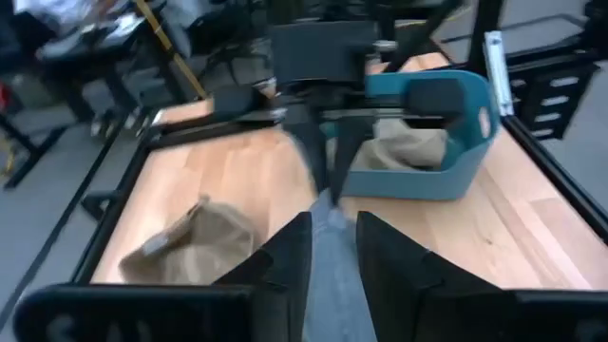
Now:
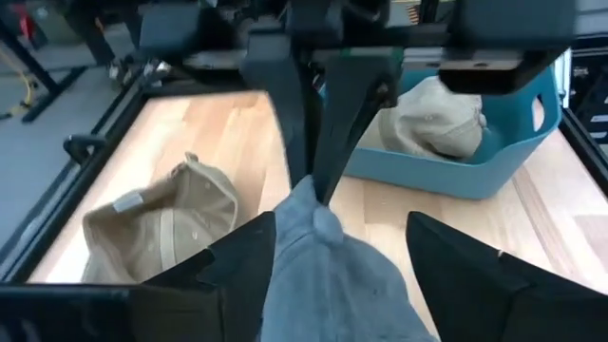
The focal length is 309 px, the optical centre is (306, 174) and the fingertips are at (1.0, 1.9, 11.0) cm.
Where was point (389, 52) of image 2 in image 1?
[370, 113]
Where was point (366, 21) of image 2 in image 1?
[355, 95]
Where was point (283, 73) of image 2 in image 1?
[306, 127]
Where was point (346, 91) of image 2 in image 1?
[346, 136]
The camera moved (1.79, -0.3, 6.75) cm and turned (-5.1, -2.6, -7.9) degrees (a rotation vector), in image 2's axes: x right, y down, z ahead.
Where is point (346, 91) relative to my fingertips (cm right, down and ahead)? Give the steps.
In image 1: (346, 136)
Lens distortion: small
With the camera's turn undone = (346, 136) rotated by (5.1, 2.6, 7.9) degrees = (368, 114)
Parallax in y = 114 − 91 = 23 px
Pixels from centre = 114 − 174 = -60 px
Depth = (focal length × move down − pixels from centre × move ahead) / parallax = (309 × (-0.3) − (-60) × 6.75) / 23 = (-92.7 − (-405)) / 23 = 312.3 / 23 = 13.6 cm
Right of the camera = (x − centre x) × depth / focal length = (346 − 306) × 13.6 / 309 = 1.8 cm
Down from the camera = (y − centre y) × depth / focal length = (91 − 174) × 13.6 / 309 = -3.7 cm
Offset = (right, down, depth) − fingertips = (1.8, -3.7, 13.6) − (1.0, 1.9, 11.0) = (0.8, -5.6, 2.6) cm
Is that point where the fingertips would close? no
